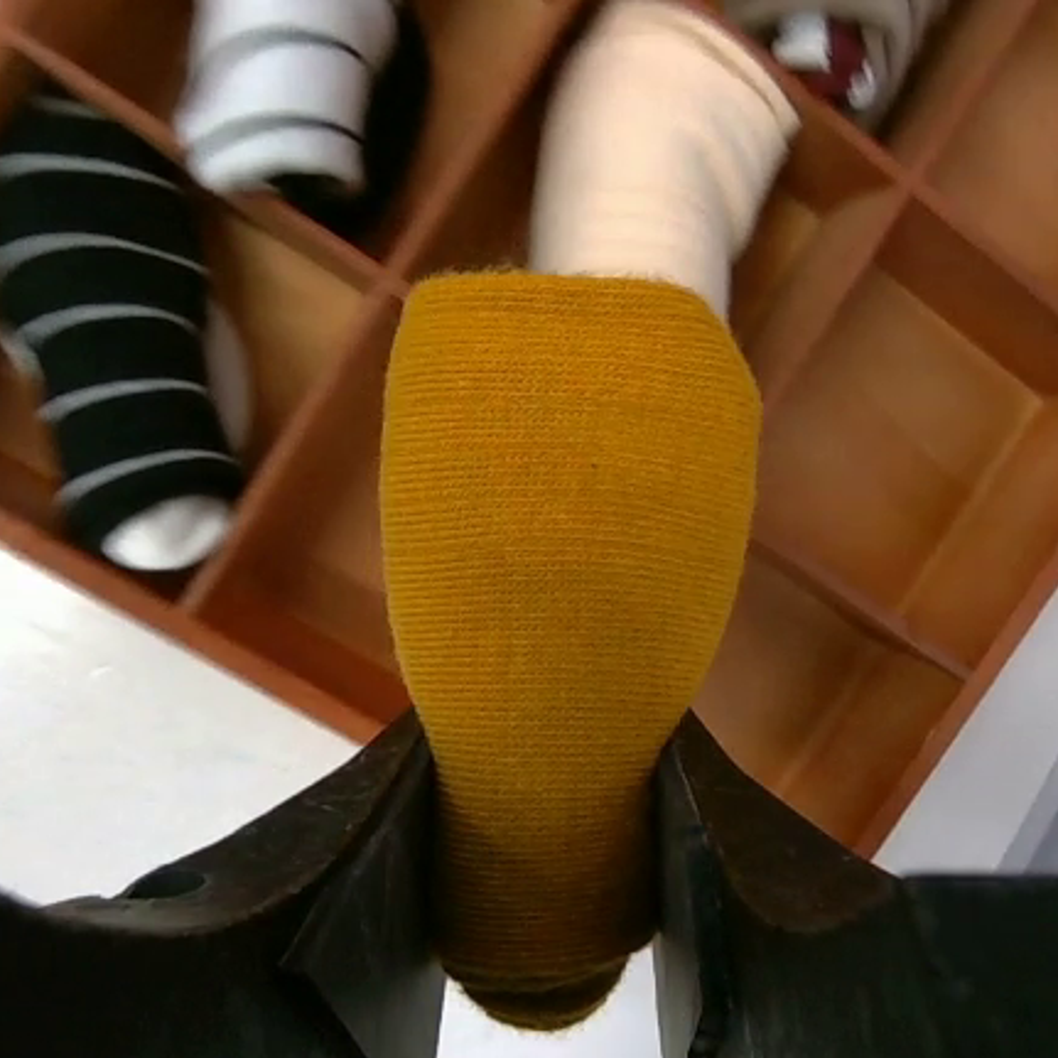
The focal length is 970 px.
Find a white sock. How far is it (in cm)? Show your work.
Pixel: (656, 150)
Opposite edges: (548, 115), (763, 197)
Span in pixels = √((763 − 548)² + (197 − 115)²) = 230 px
Physical span ≈ 5.1 cm
Depth = focal length × physical span ÷ span in pixels = 970 × 5.1 ÷ 230 = 21.5 cm
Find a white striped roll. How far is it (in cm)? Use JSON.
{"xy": [285, 74], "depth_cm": 18.4}
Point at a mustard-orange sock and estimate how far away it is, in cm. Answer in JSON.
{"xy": [556, 568], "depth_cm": 10.1}
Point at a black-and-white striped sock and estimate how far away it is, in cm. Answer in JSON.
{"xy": [114, 371], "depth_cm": 19.8}
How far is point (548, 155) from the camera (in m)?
0.211
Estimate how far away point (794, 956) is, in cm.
3.2
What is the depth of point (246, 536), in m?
0.213
